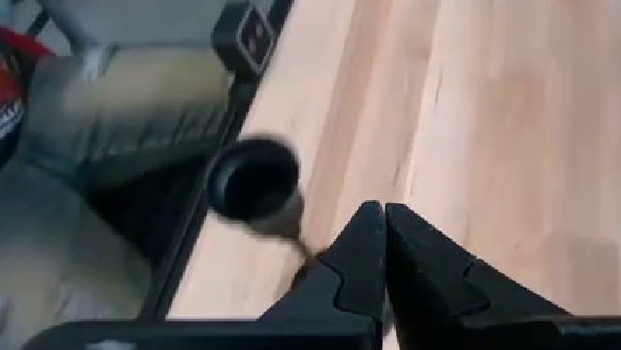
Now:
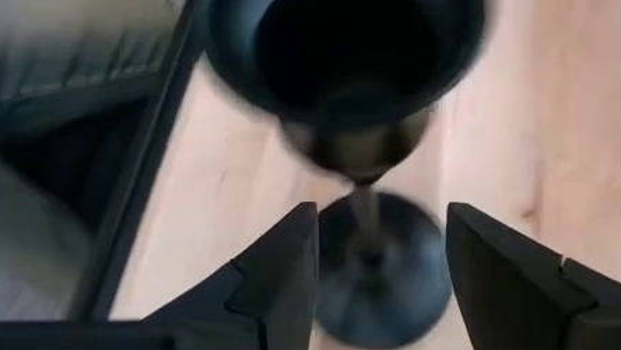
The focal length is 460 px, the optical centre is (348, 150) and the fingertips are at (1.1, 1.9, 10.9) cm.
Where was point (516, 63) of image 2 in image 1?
[458, 153]
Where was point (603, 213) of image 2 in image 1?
[510, 269]
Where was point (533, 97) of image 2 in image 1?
[468, 180]
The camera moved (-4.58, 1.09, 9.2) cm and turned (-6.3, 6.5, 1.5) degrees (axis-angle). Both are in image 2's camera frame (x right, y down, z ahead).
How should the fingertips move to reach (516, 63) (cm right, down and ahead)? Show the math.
Same point in image 1: (458, 153)
Lens distortion: small
With the camera's turn undone = (458, 153) rotated by (6.3, -6.5, -1.5) degrees = (404, 100)
Parallax in x = 404 - 516 = -112 px
Pixels from centre = 404 - 348 = 56 px
Depth = (focal length * move right - pixels from centre * move ahead) / parallax = (460 * (-4.58) - 56 * 9.2) / (-112) = (-2106.8 - 515.2) / (-112) = -2622 / (-112) = 23.4 cm
Right of the camera = (x - centre x) * depth / focal length = (516 - 348) * 23.4 / 460 = 8.5 cm
Down from the camera = (y - centre y) * depth / focal length = (63 - 150) * 23.4 / 460 = -4.4 cm
From the fingertips = (right, down, depth) - fingertips = (8.5, -4.4, 23.4) - (1.1, 1.9, 10.9) = (7.4, -6.3, 12.5) cm
Between the fingers? no
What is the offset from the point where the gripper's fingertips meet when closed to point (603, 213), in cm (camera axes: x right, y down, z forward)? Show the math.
Same point in image 1: (510, 269)
Lens distortion: small
With the camera's turn undone = (510, 269) rotated by (6.3, -6.5, -1.5) degrees = (453, 210)
Parallax in x = 453 - 603 = -150 px
Pixels from centre = 453 - 348 = 105 px
Depth = (focal length * move right - pixels from centre * move ahead) / parallax = (460 * (-4.58) - 105 * 9.2) / (-150) = (-2106.8 - 966) / (-150) = -3072.8 / (-150) = 20.5 cm
Right of the camera = (x - centre x) * depth / focal length = (603 - 348) * 20.5 / 460 = 11.4 cm
Down from the camera = (y - centre y) * depth / focal length = (213 - 150) * 20.5 / 460 = 2.8 cm
From the fingertips = (right, down, depth) - fingertips = (11.4, 2.8, 20.5) - (1.1, 1.9, 10.9) = (10.3, 0.9, 9.6) cm
Between the fingers? no
